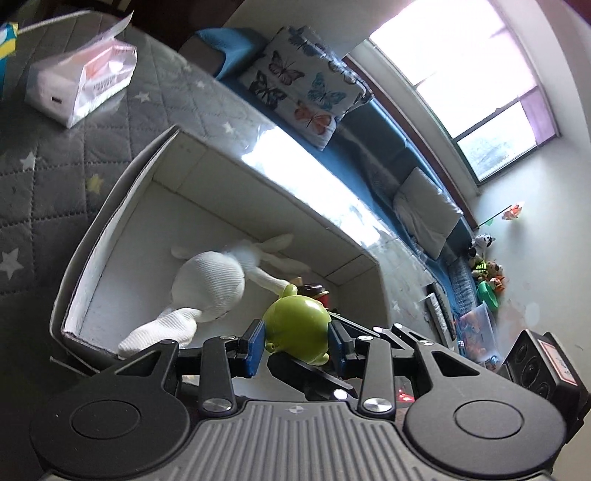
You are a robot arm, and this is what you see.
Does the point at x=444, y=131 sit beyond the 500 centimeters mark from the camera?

No.

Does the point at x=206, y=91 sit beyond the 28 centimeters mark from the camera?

Yes.

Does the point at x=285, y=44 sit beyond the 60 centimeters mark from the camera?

Yes.

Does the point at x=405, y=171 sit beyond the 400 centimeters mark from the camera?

No.

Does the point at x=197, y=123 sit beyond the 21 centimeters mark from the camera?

Yes.

